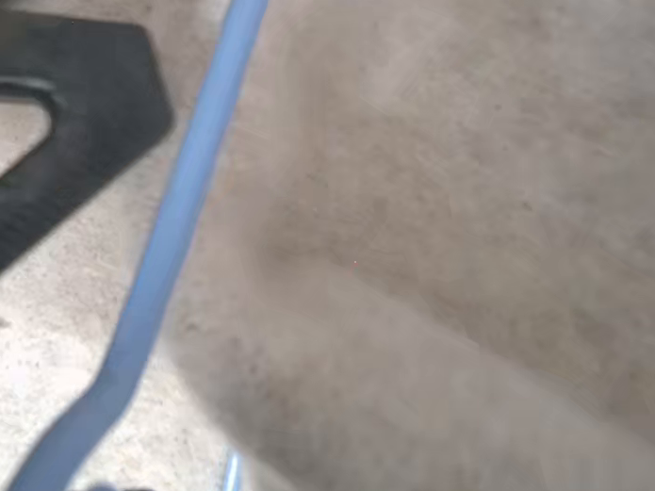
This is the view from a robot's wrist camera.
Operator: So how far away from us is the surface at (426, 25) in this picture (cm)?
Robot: 14.7 cm.
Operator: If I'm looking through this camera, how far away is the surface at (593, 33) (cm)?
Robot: 15.1 cm.
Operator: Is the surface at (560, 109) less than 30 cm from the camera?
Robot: Yes.
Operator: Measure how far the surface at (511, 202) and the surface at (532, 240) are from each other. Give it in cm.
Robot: 0.9 cm.
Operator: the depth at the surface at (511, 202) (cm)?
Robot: 15.3 cm.
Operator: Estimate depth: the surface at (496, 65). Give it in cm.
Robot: 14.9 cm.
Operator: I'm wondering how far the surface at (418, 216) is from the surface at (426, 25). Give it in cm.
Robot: 3.8 cm.
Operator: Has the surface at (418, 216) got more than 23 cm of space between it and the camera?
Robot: No.
